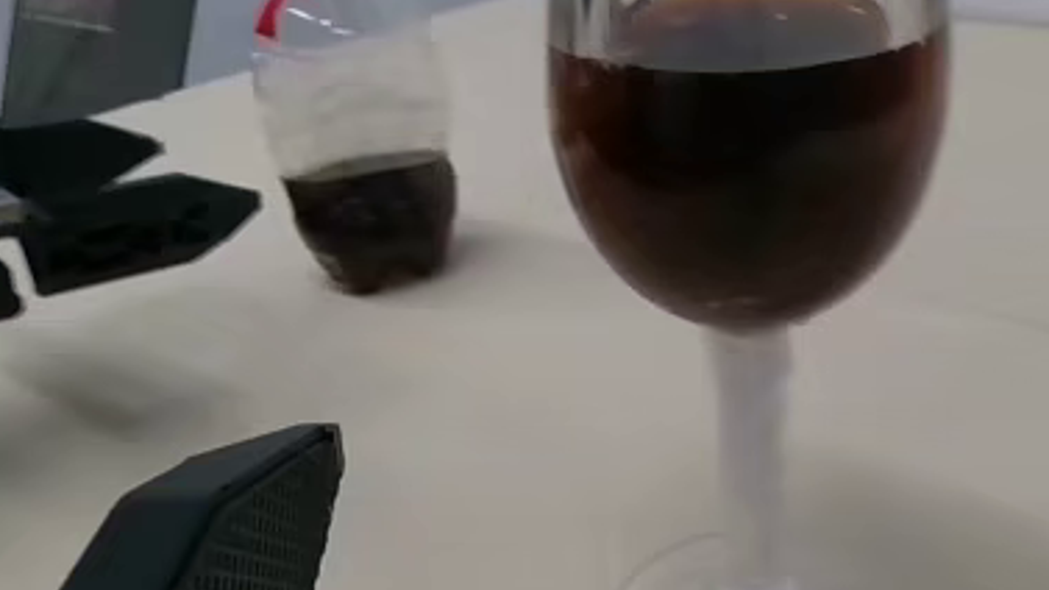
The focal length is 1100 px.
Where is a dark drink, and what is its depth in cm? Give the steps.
Position in the image: (377, 215)
Opposite edges: (306, 241), (454, 200)
Apparent span = √((454 − 306)² + (241 − 200)²) = 154 px
Real span ≈ 6.0 cm
Distance from the camera = focal length × real span / apparent span = 1100 × 6.0 / 154 = 42.9 cm
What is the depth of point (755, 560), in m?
0.25
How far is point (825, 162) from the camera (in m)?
0.18
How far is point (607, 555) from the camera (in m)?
0.29
